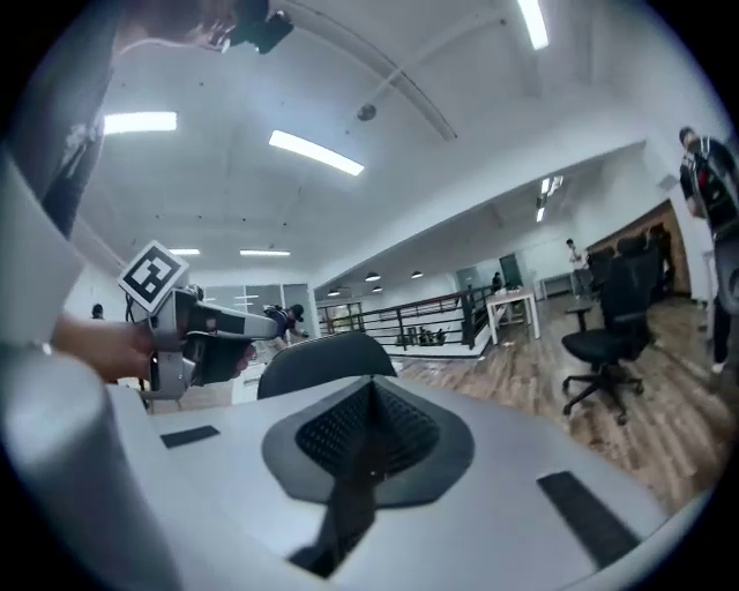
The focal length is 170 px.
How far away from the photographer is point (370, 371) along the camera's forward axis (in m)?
0.553

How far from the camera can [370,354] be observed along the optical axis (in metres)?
0.581

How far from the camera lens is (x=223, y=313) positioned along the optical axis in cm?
15.9

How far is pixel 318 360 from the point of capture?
0.481 m

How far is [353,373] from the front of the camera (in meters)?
0.521

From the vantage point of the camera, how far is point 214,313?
5.95 inches

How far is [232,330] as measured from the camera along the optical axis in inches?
6.38
